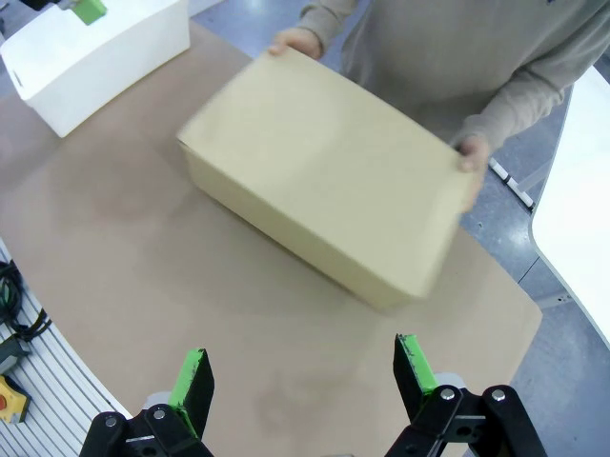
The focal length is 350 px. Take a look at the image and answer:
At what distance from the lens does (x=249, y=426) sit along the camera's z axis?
1.466ft

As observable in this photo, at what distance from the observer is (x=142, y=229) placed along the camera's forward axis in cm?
51.0

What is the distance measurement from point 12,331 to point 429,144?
33.75 inches

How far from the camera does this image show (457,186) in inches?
16.70

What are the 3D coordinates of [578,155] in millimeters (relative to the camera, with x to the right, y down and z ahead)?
(749, -222, 712)

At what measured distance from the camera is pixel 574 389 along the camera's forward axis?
1375mm

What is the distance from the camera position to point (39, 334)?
21.50 inches

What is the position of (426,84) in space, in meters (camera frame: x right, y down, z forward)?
(0.216, -0.268, 0.542)

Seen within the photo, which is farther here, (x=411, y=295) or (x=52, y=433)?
(x=52, y=433)

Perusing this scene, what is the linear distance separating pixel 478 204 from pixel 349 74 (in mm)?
1255

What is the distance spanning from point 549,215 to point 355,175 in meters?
0.525

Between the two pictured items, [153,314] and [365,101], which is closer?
[365,101]

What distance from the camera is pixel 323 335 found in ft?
1.639

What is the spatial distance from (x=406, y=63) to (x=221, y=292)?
488mm

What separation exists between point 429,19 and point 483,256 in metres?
0.417

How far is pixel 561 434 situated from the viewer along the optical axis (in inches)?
51.02

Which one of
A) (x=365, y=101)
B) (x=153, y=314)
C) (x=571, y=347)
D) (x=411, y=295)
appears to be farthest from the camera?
(x=571, y=347)

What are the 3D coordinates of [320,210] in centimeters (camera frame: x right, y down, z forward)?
(2.0, -3.0, 39.3)

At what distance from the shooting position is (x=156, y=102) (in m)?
0.582

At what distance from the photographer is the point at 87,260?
19.01 inches

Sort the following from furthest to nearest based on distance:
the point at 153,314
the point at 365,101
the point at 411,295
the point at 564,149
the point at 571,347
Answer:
the point at 571,347 > the point at 564,149 > the point at 153,314 > the point at 365,101 > the point at 411,295

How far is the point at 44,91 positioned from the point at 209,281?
423mm

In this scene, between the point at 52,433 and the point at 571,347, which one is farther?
the point at 571,347
